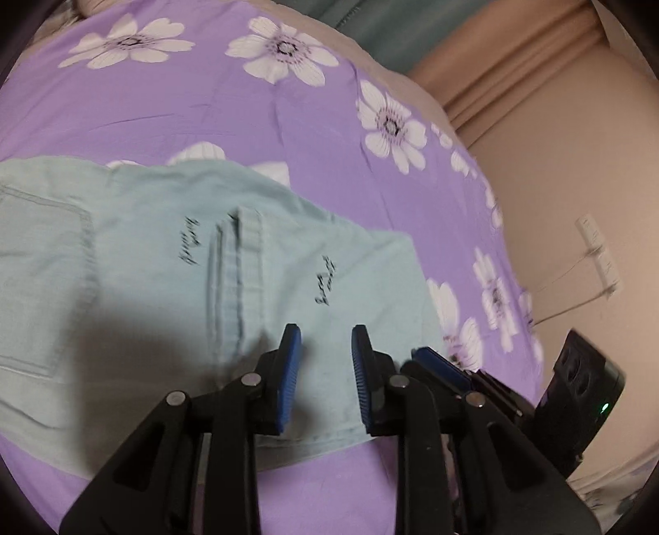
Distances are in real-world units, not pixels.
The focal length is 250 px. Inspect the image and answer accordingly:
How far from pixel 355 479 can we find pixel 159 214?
0.740 ft

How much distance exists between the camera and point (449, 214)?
0.504 m

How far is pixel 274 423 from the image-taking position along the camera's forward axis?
0.065 meters

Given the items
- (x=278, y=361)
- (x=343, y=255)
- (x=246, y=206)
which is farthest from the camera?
(x=343, y=255)

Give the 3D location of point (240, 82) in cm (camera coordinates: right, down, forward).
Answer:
(-13.5, -27.8, 28.3)

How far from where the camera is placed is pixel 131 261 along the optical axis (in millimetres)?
112

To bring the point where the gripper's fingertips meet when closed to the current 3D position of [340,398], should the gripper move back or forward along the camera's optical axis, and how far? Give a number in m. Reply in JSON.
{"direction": "forward", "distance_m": 0.023}

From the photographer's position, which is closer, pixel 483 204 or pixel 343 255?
pixel 343 255

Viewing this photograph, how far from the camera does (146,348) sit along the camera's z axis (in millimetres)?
102

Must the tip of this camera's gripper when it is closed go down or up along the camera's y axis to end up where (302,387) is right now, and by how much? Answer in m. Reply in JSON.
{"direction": "down", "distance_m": 0.038}

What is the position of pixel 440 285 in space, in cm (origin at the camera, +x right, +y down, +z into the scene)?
(15.1, 2.3, 32.2)

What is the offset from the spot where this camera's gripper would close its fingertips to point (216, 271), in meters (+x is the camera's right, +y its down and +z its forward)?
(-0.070, -0.033, 0.014)

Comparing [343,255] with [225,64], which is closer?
[343,255]

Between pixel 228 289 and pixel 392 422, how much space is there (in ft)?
0.377

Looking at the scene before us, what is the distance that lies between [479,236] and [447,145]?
10.79 inches

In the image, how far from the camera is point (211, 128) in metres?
0.211

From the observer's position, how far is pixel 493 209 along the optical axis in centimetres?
72.6

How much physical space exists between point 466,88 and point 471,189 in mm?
998

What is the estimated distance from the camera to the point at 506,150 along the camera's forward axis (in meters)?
1.169

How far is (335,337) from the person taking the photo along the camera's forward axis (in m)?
0.172

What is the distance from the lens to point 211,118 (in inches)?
8.57

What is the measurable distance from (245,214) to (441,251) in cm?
32.4

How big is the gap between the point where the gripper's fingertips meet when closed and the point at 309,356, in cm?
3.6

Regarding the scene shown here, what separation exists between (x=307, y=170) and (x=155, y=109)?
0.192m

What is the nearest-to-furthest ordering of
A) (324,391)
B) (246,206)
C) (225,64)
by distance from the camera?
1. (324,391)
2. (246,206)
3. (225,64)

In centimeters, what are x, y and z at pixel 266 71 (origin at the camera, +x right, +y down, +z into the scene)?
(-11.3, -34.6, 33.1)

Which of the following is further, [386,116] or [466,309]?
[386,116]
